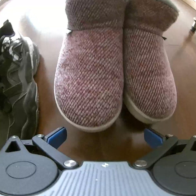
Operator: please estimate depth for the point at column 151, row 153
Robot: around 6.6 cm
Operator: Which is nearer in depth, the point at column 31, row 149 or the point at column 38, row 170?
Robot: the point at column 38, row 170
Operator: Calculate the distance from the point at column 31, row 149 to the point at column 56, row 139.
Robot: around 3.2 cm
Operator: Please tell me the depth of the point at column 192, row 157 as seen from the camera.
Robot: around 4.9 cm
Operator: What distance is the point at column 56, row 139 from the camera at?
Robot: around 11.2 cm
